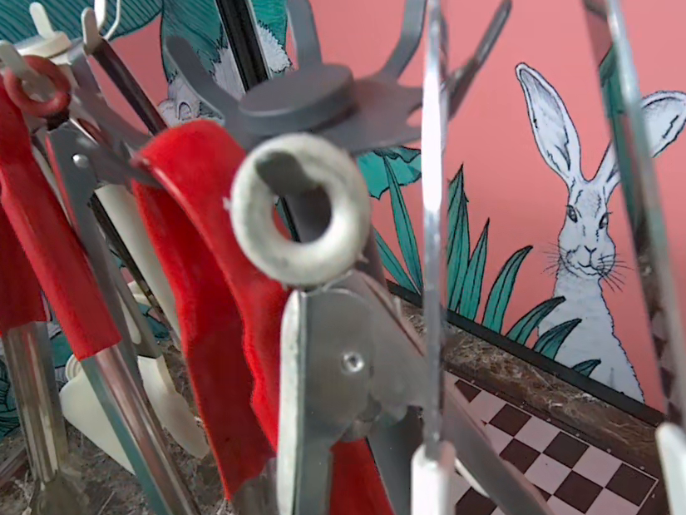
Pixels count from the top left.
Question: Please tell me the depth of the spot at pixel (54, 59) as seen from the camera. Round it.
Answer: 0.28 m.

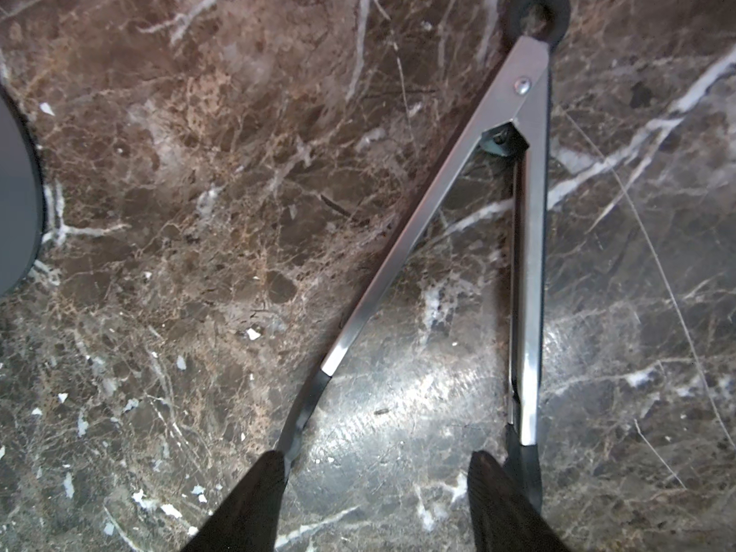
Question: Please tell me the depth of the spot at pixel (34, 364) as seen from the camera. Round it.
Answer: 0.21 m.

